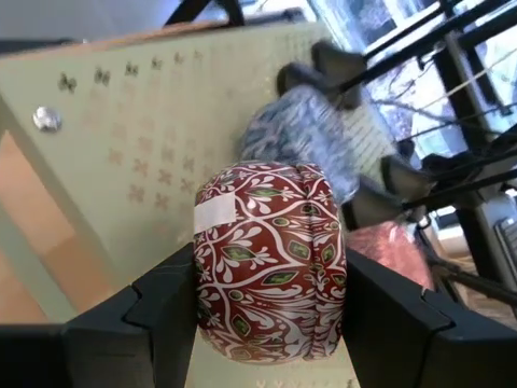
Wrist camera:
(1) Jaw opening for the red patterned round tin located at x=268, y=244? Roughly is fine. Spell it out.
Solution: Thirty-seven millimetres.
(2) What's the overall length of the red patterned round tin located at x=268, y=244? Roughly is fine. Spell it out.
Solution: Fifty-four millimetres.
(3) For this image, determine the depth of the red patterned round tin located at x=268, y=244. Roughly is fine. Spell it out.
Solution: Eighty-five millimetres.
